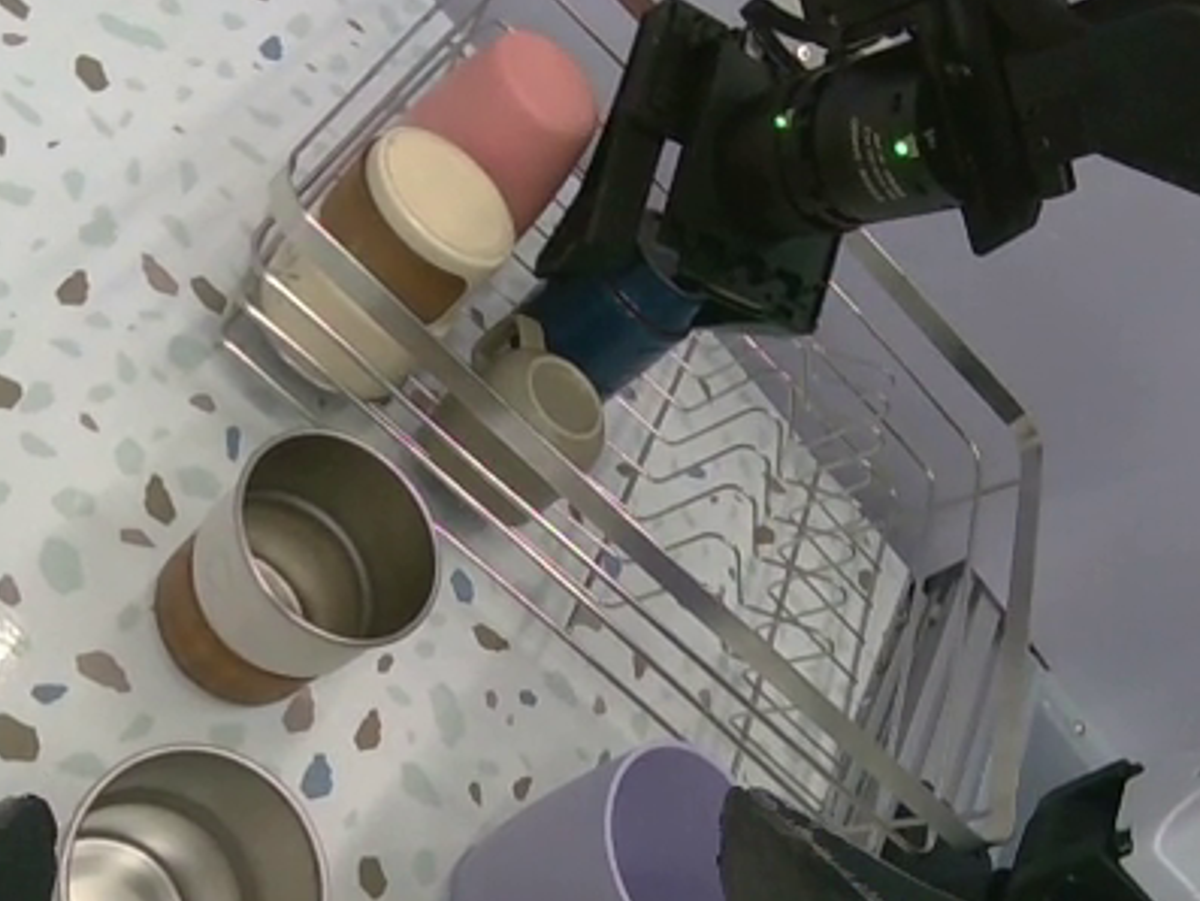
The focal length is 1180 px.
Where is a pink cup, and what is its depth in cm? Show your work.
Pixel: (518, 104)
Endpoints: (463, 64), (570, 171)
Apparent size = √((570 − 463)² + (171 − 64)²) = 151 px
Physical size ≈ 5.9 cm
Distance = focal length × physical size / apparent size = 1180 × 5.9 / 151 = 46.1 cm
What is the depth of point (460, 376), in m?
0.408
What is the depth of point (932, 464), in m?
0.734
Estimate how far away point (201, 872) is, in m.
0.381
